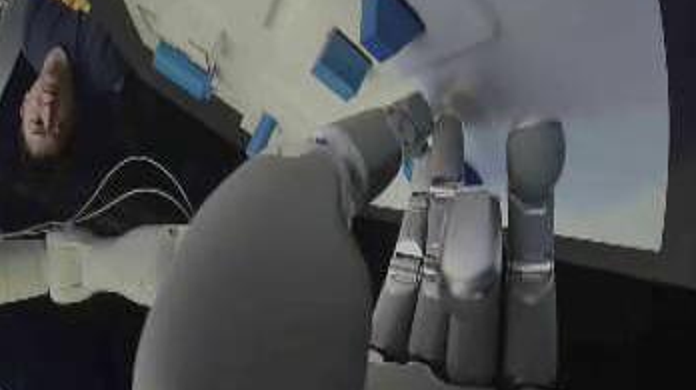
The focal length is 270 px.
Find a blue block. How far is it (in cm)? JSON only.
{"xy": [389, 23], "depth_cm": 7.8}
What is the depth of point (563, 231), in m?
0.157
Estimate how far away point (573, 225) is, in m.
0.144
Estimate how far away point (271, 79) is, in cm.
19.7
